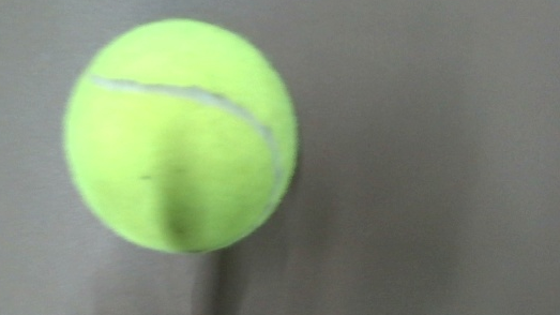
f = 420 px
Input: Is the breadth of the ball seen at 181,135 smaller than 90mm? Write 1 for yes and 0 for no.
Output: 1
